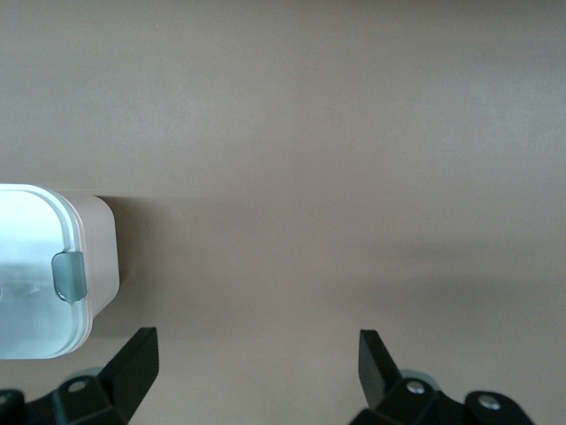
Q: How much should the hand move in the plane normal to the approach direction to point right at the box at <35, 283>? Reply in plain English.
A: Move the gripper 303 mm left and 60 mm down.
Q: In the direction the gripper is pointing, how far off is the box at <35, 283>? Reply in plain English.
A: 264 mm along the approach axis.
